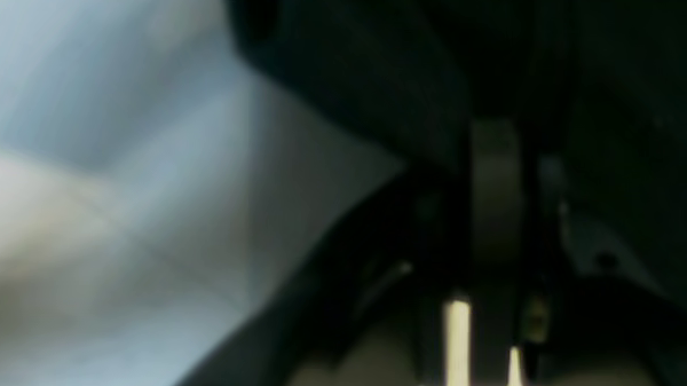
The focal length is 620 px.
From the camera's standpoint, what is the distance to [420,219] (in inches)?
3.58

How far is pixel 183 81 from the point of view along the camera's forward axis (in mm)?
100

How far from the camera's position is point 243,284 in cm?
10.2

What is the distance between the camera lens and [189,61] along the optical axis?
0.331 ft

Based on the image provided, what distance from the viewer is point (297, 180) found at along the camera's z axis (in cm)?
10.1

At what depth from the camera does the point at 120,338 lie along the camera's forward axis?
0.096 meters

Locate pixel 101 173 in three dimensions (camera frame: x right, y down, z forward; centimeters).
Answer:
(-3.3, -0.3, 9.6)

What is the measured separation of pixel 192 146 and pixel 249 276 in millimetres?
22

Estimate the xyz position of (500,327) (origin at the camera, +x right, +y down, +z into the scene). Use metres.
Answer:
(0.025, 0.021, 0.094)

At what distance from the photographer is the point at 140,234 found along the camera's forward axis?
0.320ft

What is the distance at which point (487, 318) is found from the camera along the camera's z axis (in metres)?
0.094

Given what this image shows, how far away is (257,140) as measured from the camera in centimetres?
10.4

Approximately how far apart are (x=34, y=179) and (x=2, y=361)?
2.4 centimetres

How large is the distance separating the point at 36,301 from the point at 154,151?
25mm

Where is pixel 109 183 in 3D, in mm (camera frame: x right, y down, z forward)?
(-32, -1, 97)

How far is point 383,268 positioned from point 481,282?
1.7 cm
